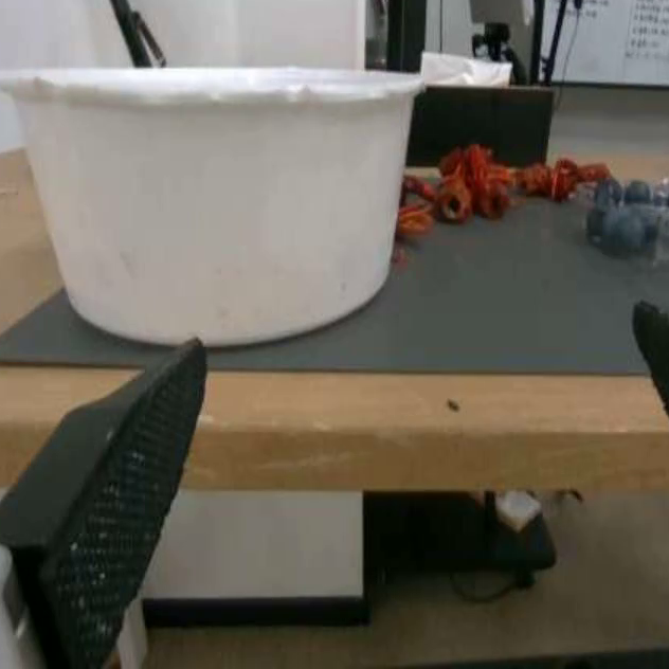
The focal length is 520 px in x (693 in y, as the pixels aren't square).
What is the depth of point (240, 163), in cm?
21.1
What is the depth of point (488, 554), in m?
1.15
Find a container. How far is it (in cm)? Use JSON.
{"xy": [220, 201], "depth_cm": 21.6}
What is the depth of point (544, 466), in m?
0.21
